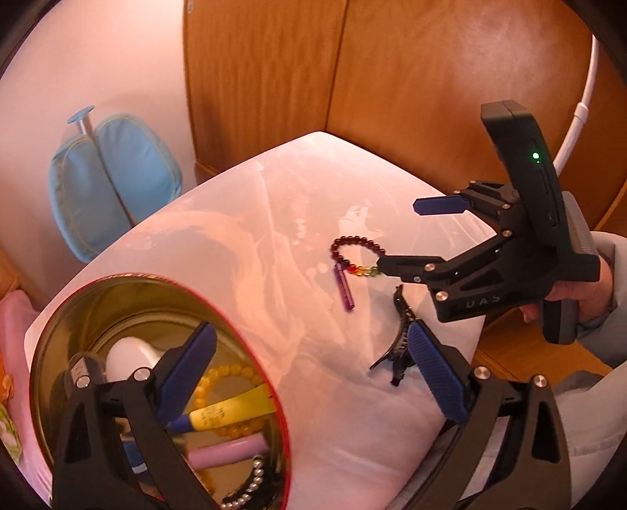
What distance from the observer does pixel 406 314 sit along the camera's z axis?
25.3cm

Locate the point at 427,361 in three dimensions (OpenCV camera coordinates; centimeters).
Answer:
(5.0, 4.5, 8.8)

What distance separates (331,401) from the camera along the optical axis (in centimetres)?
20.5

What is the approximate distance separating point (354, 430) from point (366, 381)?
0.181 ft

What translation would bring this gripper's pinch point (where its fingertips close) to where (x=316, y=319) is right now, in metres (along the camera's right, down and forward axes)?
(0.006, 0.033, 0.129)

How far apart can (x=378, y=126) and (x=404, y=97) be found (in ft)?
0.339

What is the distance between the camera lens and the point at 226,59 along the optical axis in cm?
55.9

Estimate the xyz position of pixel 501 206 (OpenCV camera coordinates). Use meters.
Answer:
(0.150, -0.040, 0.143)

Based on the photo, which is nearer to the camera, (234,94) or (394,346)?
(394,346)

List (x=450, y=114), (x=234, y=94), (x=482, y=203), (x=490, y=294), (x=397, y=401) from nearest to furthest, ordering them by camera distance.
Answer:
(x=490, y=294), (x=482, y=203), (x=397, y=401), (x=450, y=114), (x=234, y=94)

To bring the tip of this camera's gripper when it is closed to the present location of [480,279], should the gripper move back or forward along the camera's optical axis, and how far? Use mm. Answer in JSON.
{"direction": "back", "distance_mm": 20}

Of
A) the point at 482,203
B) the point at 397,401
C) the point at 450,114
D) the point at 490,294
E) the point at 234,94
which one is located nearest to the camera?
the point at 490,294

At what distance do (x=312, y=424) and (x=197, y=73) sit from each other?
111.9 centimetres

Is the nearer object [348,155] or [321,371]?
[321,371]

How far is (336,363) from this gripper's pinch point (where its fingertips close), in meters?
0.127

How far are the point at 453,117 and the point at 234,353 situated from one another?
54.5 cm

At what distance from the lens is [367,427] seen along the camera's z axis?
0.190m

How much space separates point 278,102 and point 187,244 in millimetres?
513

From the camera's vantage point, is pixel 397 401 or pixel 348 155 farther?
pixel 348 155

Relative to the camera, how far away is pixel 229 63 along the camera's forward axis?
1.851 ft

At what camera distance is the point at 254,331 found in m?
0.242

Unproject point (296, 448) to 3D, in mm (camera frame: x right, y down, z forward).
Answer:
(-14, 179, 172)

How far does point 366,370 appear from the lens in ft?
0.748

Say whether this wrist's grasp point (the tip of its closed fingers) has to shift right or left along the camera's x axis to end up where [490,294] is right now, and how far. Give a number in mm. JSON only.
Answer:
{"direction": "right", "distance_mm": 98}

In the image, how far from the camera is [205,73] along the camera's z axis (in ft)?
2.136

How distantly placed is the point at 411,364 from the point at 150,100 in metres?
1.176

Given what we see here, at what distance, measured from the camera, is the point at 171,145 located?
2.979ft
